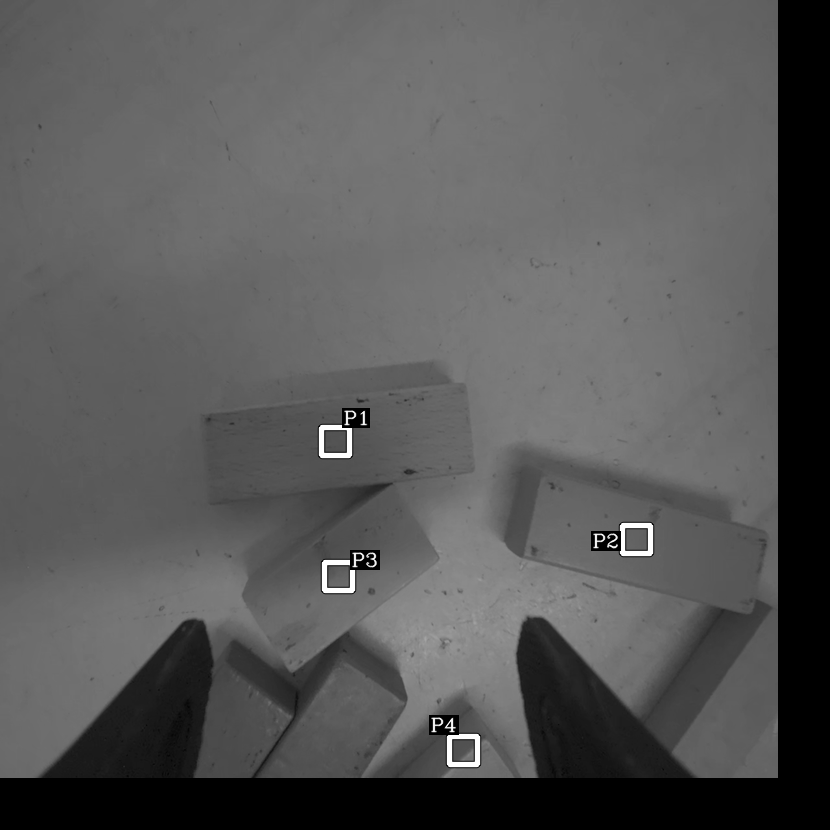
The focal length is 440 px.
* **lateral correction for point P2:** right
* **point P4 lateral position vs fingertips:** 38 millimetres right
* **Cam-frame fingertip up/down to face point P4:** down
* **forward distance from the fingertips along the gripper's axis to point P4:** 20 millimetres
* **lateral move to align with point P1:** 6 millimetres left
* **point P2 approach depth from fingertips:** 53 millimetres
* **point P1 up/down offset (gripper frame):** 9 millimetres up
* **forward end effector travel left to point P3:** 41 millimetres
